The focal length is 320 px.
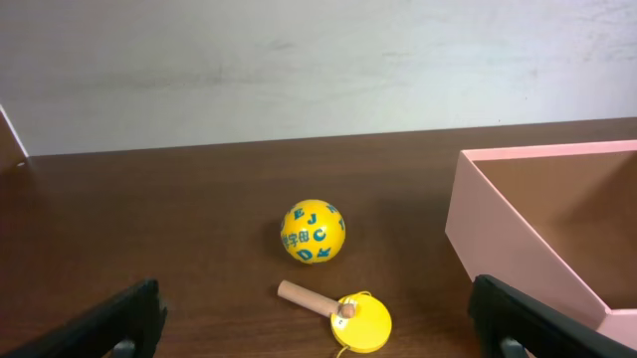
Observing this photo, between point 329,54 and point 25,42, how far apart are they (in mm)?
490

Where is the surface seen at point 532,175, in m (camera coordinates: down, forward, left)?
(-0.004, 0.327, -0.217)

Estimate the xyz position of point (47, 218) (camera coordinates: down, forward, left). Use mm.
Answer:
(52, 433, 370)

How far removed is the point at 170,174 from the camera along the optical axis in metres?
0.522

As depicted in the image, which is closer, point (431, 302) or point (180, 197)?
point (431, 302)

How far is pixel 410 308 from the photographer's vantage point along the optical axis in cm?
28.5

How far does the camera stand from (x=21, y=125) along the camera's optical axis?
22.86 inches

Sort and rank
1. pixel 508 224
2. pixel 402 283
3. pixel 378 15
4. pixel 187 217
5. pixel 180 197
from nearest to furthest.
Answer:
pixel 508 224 < pixel 402 283 < pixel 187 217 < pixel 180 197 < pixel 378 15

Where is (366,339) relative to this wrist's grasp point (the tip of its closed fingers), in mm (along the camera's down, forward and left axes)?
(91, 156, -37)

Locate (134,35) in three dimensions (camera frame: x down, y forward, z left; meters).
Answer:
(-0.234, 0.517, 0.299)

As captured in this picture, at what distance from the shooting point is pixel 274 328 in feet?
0.897

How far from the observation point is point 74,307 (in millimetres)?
302

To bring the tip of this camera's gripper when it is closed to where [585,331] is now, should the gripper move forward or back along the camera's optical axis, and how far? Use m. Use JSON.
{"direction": "back", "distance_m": 0.034}

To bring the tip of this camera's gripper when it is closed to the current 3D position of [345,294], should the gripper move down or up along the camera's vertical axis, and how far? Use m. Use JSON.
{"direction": "down", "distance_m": 0.074}

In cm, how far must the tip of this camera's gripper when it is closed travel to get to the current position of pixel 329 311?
19.3

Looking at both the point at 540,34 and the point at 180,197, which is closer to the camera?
the point at 180,197

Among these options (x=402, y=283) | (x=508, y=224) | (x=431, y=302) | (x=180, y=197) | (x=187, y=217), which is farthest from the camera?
(x=180, y=197)

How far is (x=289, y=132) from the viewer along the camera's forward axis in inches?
24.26

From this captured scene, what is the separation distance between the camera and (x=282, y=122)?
1.985ft

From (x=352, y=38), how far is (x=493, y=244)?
0.404 meters

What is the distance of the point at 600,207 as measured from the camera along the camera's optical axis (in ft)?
1.170

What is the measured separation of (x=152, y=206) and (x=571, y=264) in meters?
0.499

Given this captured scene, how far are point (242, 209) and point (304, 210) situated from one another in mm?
131

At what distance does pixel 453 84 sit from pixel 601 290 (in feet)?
1.324

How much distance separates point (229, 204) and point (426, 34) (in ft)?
1.383

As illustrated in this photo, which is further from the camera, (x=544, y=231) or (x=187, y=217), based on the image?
(x=187, y=217)

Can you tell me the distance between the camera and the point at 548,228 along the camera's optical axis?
14.19 inches
